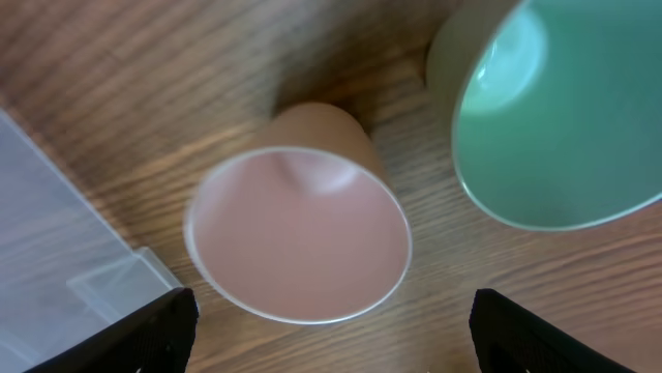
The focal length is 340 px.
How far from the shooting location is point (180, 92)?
0.576ft

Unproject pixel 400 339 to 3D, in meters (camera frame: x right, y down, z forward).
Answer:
(0.057, 0.121, 0.262)

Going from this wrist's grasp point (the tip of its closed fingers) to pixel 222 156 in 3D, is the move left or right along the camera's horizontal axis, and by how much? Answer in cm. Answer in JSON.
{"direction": "left", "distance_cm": 6.0}

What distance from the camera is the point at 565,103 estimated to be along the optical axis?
0.464ft

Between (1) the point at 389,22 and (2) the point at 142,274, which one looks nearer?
(1) the point at 389,22

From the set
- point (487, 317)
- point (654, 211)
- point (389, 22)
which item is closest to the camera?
point (487, 317)

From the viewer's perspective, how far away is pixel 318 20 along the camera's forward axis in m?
0.157

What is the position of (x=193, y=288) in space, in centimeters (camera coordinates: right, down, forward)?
(-9.8, 7.6, 24.5)

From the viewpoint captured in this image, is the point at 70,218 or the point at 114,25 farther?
the point at 70,218

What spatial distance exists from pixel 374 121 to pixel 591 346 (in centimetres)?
25.1

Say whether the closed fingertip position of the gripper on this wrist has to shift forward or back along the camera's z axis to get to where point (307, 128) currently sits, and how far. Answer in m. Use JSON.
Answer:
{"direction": "forward", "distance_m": 0.027}

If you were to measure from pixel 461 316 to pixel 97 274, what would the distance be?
26.8 cm

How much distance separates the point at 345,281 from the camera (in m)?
0.142

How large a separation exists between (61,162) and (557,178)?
0.835 ft

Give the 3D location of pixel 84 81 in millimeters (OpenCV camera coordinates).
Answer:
(-128, -54, 174)

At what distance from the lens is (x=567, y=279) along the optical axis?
0.741 ft

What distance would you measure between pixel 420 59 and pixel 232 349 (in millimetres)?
260

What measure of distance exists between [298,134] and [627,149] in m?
0.112

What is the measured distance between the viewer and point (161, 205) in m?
0.210

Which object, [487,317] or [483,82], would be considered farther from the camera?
[483,82]

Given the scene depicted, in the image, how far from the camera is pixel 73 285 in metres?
0.248

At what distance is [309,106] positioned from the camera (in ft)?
0.547

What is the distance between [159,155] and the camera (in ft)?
0.634

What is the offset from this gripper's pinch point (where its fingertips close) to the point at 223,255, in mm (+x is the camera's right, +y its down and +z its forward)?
(-40, -8, 34)

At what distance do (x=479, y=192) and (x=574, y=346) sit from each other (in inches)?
2.06

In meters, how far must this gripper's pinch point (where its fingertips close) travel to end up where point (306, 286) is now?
0.050

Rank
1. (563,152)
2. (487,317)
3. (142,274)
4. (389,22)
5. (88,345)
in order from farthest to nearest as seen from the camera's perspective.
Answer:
(142,274) > (389,22) > (563,152) > (487,317) > (88,345)
